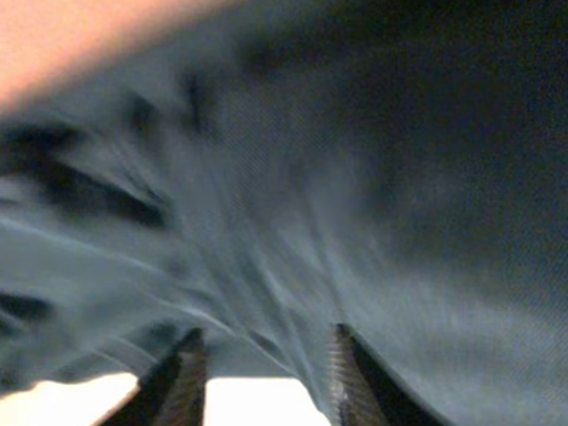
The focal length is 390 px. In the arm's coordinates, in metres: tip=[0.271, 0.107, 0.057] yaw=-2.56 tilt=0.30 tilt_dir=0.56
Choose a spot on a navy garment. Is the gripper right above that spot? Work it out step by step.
Navy garment: at (324, 168)
Spot straight below the gripper: (321, 228)
Gap right in the picture ≈ 0.000 m
Gap up in the picture ≈ 0.027 m
Picture right, in the arm's axes = (cos(yaw), sin(yaw)) = (cos(-2.56), sin(-2.56)) = (-0.836, -0.549)
Picture up, in the arm's axes = (-sin(yaw), cos(yaw)) = (0.549, -0.836)
Move = gap right × picture right + gap up × picture up = 0.000 × (-0.836, -0.549) + 0.027 × (0.549, -0.836) = (0.015, -0.023) m
New position = tip + move = (0.271, 0.107) + (0.015, -0.023) = (0.286, 0.084) m
Length of the move = √(0.015² + (-0.023)²) = 0.027 m
Lined up (within 0.02 m)? 0.027 ≥ 0.02, so no
